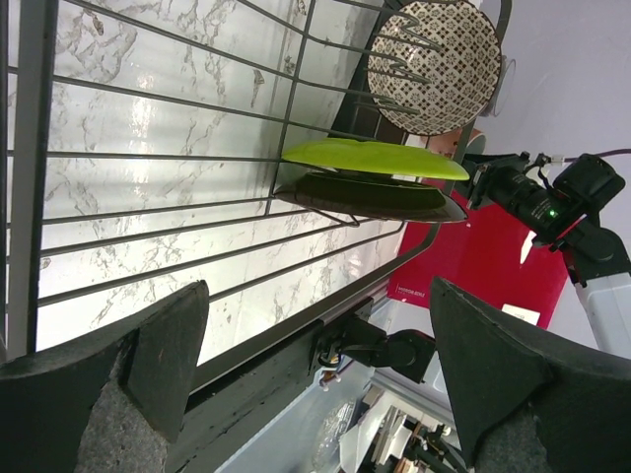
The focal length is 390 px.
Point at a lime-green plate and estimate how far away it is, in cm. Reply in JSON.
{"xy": [385, 158], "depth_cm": 25.6}
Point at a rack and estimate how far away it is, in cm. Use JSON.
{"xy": [345, 127], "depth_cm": 40.5}
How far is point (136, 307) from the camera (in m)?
0.258
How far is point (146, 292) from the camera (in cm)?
26.1
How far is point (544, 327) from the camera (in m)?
0.744
